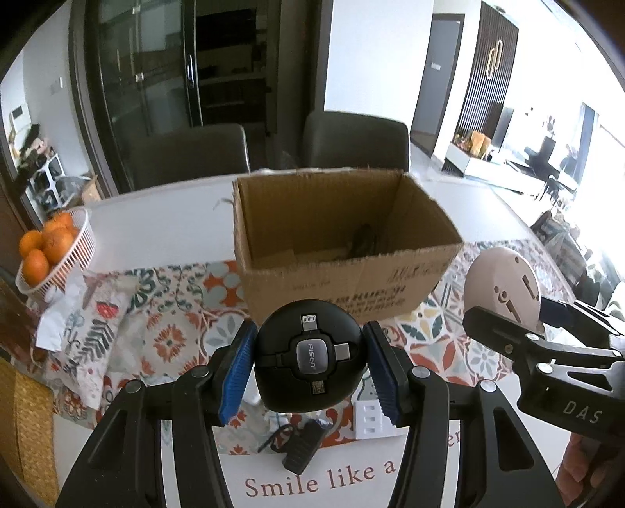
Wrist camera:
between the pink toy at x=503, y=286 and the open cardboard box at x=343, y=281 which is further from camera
From the camera's viewpoint, the farther of the pink toy at x=503, y=286 and the open cardboard box at x=343, y=281 is the open cardboard box.
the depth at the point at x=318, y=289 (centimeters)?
The point at x=318, y=289 sits 21.5 centimeters from the camera.
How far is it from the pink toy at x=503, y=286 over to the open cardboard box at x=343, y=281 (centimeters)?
The open cardboard box at x=343, y=281 lies at a distance from the pink toy at x=503, y=286 of about 13.5 centimeters.
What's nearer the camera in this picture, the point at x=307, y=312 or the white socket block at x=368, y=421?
Looking at the point at x=307, y=312 and the white socket block at x=368, y=421, the camera sits closer to the point at x=307, y=312.
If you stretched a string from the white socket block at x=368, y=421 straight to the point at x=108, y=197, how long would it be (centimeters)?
A string stretched from the white socket block at x=368, y=421 to the point at x=108, y=197 would measure 195.7 centimeters.
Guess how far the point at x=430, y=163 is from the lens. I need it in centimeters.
The distance from the camera to the point at x=430, y=163 comes out to 254.6 centimeters.
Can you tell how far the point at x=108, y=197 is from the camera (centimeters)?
The point at x=108, y=197 appears at a camera distance of 123.9 centimeters.
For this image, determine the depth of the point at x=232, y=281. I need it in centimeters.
In camera coordinates, the point at x=232, y=281 has a depth of 35.9 centimeters.
